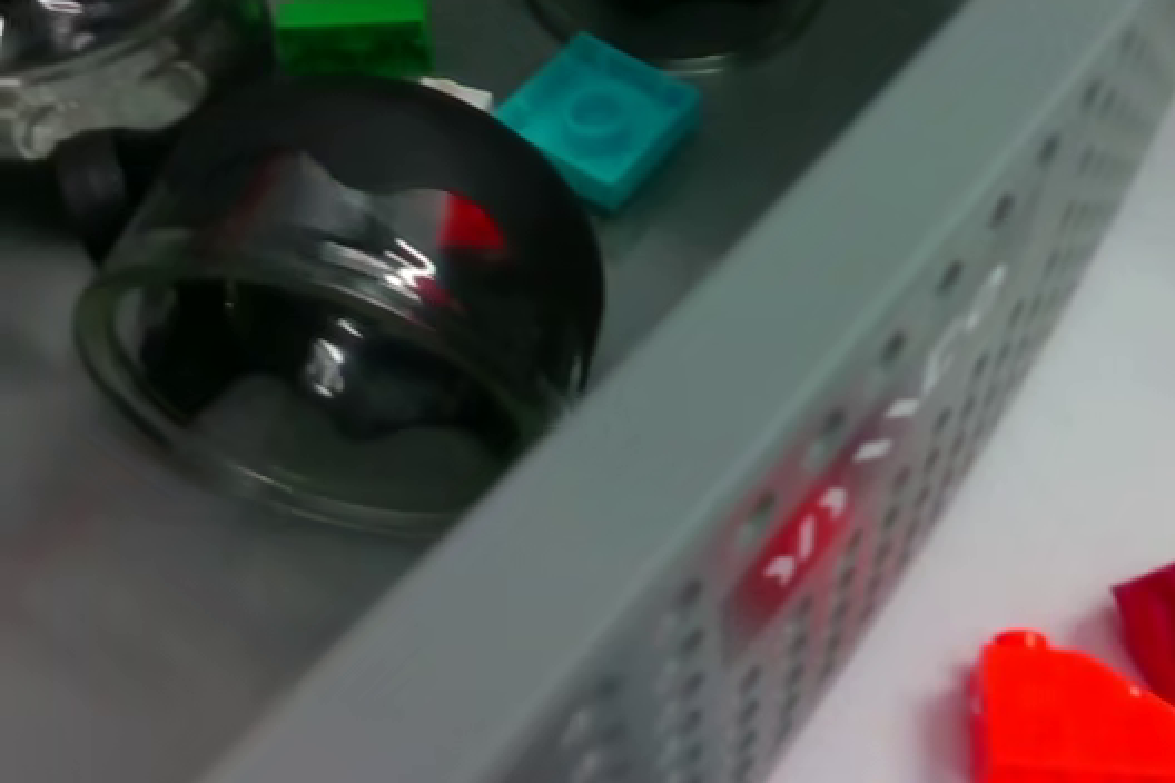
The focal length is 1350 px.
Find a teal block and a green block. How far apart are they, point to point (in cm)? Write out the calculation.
Teal block: at (597, 119), depth ≈ 28.3 cm
Green block: at (350, 30), depth ≈ 29.4 cm
Gap across the image ≈ 5.8 cm
Depth gap = 29.4 − 28.3 = 1.1 cm
Straight-line distance = √(gap across the image² + depth gap²) = √(5.8² + 1.1²) = 5.9 cm
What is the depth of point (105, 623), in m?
0.227
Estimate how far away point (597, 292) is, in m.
0.217
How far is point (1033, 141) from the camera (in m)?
0.092
